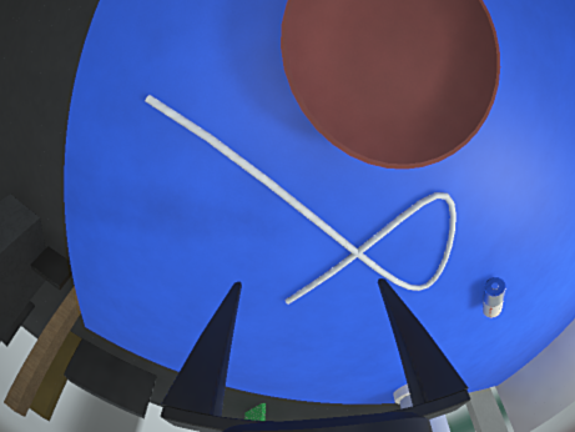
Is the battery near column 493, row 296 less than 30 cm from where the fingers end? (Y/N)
Y
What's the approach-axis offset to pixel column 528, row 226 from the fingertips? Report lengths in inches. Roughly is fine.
Roughly 2 in.
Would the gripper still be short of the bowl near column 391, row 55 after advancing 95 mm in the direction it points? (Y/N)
N
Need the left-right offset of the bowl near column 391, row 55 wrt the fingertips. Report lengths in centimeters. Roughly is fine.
Estimate: 5 cm to the right.
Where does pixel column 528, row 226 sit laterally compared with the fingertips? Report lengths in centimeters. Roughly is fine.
23 cm to the right, approximately.
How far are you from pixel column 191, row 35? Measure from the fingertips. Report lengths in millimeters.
I'd put it at 161 mm.
